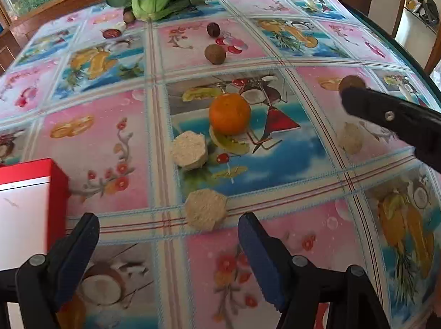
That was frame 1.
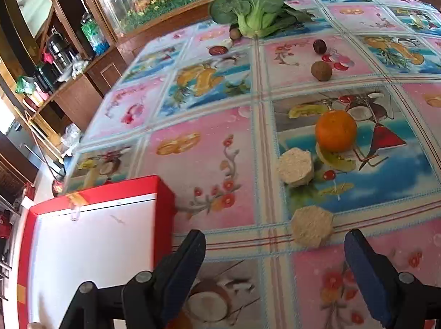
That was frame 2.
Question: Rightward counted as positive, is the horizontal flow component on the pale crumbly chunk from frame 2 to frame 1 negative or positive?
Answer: Negative.

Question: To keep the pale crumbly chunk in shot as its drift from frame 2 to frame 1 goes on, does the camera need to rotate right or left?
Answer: Left.

